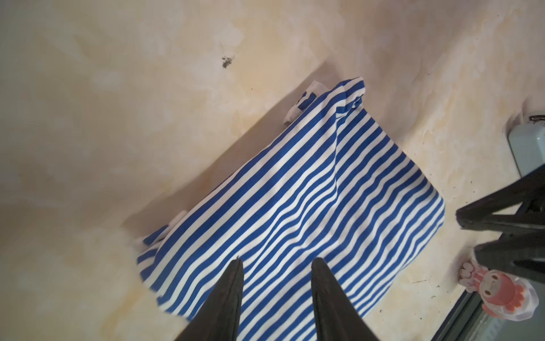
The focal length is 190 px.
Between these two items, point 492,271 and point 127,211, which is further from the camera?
point 492,271

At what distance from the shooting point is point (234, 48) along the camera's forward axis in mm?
139

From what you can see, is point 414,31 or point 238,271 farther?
point 414,31

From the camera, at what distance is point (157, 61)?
0.13m

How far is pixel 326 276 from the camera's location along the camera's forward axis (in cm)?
7.9

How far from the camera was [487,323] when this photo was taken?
292 millimetres

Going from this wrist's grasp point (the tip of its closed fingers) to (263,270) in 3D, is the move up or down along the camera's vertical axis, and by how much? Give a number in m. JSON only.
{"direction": "down", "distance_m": 0.026}

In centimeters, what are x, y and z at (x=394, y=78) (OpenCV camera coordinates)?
(11.8, -7.9, 18.6)

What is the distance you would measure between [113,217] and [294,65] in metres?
0.17

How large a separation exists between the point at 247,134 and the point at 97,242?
0.12 meters

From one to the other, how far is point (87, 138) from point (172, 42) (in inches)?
3.12

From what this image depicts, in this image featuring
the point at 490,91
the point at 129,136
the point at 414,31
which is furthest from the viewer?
the point at 490,91

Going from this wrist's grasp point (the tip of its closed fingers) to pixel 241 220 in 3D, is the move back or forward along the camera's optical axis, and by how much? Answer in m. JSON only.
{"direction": "forward", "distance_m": 0.032}

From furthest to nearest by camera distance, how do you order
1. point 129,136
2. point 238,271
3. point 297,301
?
point 297,301 → point 129,136 → point 238,271

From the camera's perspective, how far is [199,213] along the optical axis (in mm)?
123

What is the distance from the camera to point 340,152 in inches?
6.30

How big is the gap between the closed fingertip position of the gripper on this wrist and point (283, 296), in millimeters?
79

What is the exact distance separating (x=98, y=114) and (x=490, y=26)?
393 millimetres

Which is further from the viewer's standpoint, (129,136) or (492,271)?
(492,271)

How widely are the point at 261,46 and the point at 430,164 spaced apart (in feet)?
0.71

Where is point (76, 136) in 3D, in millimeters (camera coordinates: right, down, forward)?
(-123, -17, 118)

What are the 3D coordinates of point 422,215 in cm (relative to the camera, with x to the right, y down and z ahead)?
(13.2, 4.2, 17.0)

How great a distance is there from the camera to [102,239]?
0.424 ft

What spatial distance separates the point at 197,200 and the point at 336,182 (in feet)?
0.37

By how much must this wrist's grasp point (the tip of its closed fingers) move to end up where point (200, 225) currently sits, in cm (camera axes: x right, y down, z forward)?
(-4.7, -1.4, 2.6)

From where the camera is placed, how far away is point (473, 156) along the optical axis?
0.24 metres

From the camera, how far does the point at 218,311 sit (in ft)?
0.21
